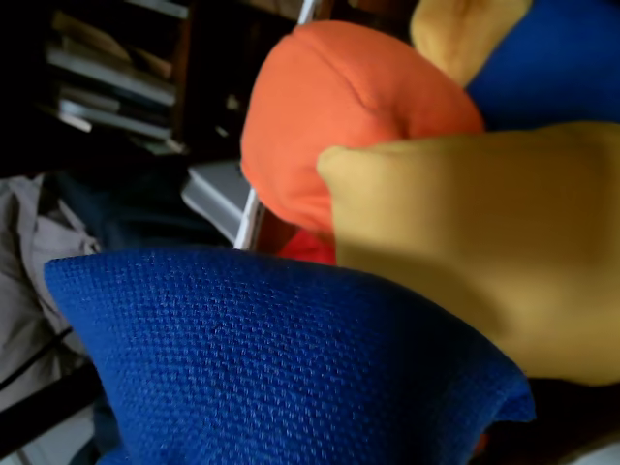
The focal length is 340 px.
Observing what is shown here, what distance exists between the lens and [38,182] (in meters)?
0.73

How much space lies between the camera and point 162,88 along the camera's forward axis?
665 millimetres

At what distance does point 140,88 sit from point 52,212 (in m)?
0.36

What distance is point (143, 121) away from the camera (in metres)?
0.64

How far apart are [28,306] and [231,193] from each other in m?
0.50

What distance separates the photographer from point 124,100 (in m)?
0.62

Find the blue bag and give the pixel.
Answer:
[280, 368]

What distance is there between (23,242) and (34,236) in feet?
0.09

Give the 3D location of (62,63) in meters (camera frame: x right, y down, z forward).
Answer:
(-0.378, -0.268, 0.513)

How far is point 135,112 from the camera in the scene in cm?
63.2

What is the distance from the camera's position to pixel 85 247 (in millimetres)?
727

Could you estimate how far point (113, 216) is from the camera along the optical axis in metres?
0.68

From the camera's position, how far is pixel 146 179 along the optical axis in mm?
742

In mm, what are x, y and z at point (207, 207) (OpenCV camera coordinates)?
(-215, -64, 722)

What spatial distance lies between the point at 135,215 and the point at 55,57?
0.29 metres

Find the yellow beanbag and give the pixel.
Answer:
[484,241]
